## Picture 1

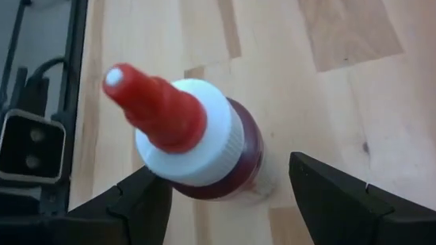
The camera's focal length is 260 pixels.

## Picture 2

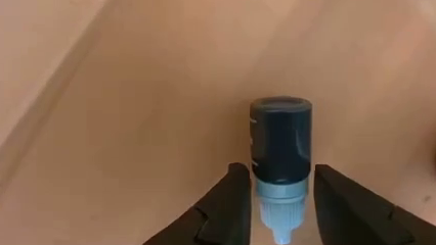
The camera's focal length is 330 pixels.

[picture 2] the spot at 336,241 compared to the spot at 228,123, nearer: The spot at 336,241.
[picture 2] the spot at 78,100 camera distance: 10.0 centimetres.
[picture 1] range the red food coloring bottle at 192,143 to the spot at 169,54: 14.6 centimetres.
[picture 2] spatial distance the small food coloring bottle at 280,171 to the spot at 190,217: 3.4 centimetres.
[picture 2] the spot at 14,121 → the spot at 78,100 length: 1.8 centimetres.
